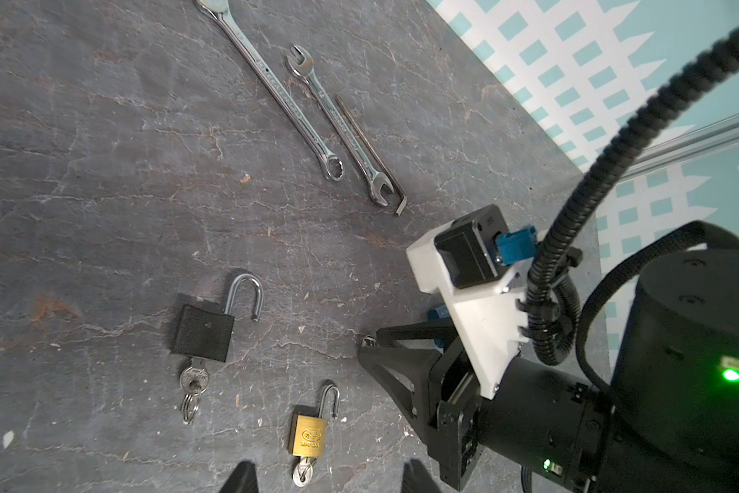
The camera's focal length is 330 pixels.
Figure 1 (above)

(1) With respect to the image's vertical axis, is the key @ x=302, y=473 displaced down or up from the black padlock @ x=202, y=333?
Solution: down
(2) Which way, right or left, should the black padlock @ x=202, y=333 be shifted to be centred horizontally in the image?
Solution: right
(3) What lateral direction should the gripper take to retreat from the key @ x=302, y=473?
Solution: right
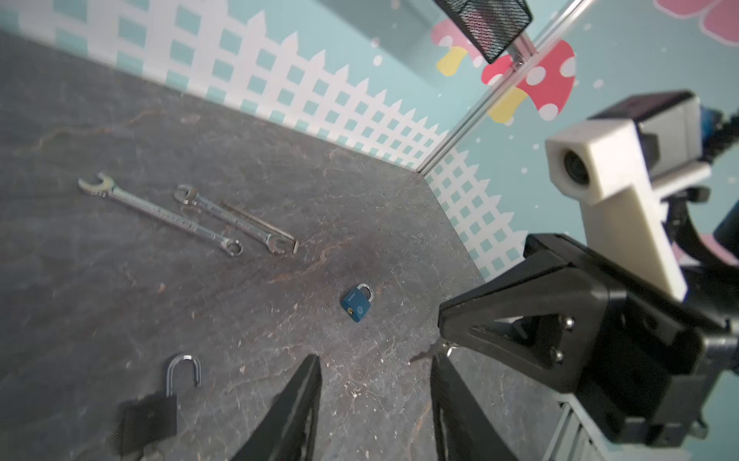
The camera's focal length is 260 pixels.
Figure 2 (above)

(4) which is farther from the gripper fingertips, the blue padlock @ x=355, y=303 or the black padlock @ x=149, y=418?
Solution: the blue padlock
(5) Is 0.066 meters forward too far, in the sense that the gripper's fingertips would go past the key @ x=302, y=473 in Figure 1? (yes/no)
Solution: no
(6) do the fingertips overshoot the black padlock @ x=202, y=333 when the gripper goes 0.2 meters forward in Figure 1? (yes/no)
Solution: yes
